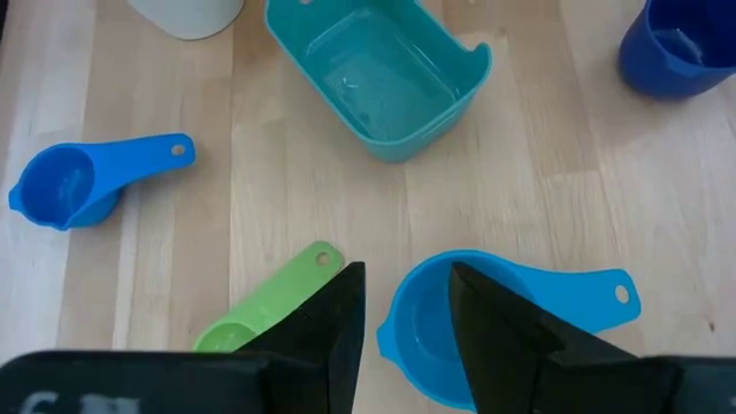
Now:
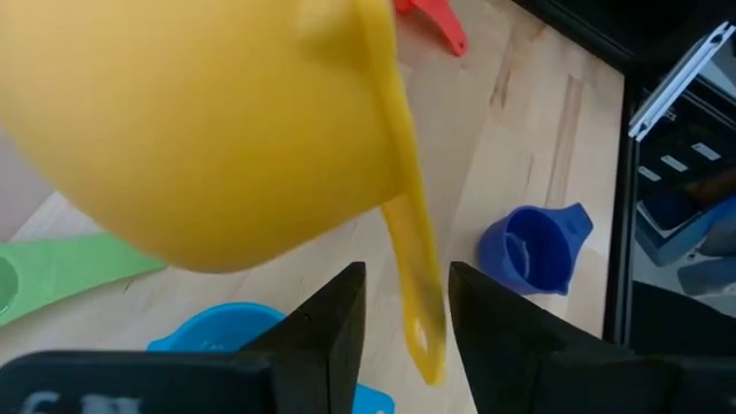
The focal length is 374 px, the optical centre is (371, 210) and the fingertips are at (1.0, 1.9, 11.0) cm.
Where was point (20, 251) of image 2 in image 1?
[240, 312]
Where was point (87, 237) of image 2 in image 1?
[277, 274]
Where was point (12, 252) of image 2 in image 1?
[236, 316]
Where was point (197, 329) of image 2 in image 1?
[406, 298]
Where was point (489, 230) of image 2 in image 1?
[624, 43]
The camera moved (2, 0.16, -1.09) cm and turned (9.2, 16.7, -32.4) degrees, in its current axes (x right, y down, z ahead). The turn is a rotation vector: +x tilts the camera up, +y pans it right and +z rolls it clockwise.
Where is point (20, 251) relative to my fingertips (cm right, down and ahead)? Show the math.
Match in image 1: (240, 312)
Lens distortion: small, but the point shifts too little to triangulate reliably
Depth by eye ≈ 22.3 cm
Right of the camera ≈ -21.3 cm
Down from the camera ≈ 2.4 cm
From the fingertips = (right, down, depth) − fingertips = (-21.3, 2.4, 22.3) − (1.0, 1.9, 11.0) = (-22.3, 0.5, 11.3) cm
Between the fingers? no
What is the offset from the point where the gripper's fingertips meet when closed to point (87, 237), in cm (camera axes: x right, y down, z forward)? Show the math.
Match in image 1: (277, 274)
Lens distortion: small, but the point shifts too little to triangulate reliably
Depth by eye ≈ 23.8 cm
Right of the camera ≈ -18.3 cm
Down from the camera ≈ 1.7 cm
From the fingertips = (right, down, depth) − fingertips = (-18.3, 1.7, 23.8) − (1.0, 1.9, 11.0) = (-19.3, -0.2, 12.8) cm
Between the fingers? no
